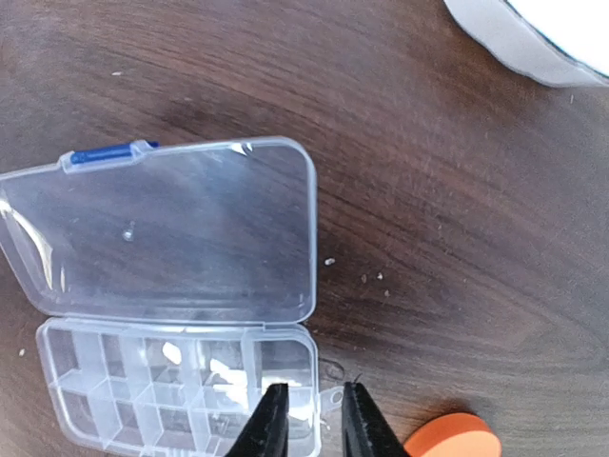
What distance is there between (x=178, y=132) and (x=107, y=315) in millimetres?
89

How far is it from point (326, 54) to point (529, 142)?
0.105m

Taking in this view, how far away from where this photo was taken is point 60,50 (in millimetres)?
120

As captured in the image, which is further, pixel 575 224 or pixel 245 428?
pixel 575 224

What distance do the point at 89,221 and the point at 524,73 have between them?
217 mm

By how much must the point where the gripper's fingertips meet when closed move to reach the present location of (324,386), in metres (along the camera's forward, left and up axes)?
(0.037, -0.005, -0.015)

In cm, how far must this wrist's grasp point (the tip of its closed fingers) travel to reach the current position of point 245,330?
4.1

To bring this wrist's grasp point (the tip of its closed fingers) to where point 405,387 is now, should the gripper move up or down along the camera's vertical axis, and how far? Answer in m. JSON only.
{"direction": "down", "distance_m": 0.019}

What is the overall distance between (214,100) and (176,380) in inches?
4.77

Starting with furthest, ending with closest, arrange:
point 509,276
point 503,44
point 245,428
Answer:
point 509,276, point 503,44, point 245,428

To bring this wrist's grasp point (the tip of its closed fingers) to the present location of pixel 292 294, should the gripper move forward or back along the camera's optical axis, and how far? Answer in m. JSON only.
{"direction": "forward", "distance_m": 0.034}

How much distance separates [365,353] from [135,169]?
0.126m

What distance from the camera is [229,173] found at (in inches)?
4.91

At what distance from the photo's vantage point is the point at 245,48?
12.4 centimetres

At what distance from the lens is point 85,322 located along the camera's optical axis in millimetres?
123

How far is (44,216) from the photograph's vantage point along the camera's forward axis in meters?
0.122

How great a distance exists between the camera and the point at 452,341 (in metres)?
0.130

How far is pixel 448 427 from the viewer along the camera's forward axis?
0.395ft

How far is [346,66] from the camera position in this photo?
0.125 metres

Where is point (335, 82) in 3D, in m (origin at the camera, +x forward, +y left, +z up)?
(0.125, -0.011, 0.060)

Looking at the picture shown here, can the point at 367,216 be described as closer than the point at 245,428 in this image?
No

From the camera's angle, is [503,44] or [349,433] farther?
[503,44]

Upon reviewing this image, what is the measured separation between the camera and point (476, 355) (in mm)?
131

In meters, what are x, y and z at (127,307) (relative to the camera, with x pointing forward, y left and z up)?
(0.125, 0.081, -0.036)

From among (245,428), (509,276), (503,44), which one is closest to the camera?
(245,428)

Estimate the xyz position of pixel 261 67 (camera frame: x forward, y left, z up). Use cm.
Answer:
(12.4, 2.0, 6.7)

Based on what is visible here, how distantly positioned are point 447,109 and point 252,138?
0.280ft
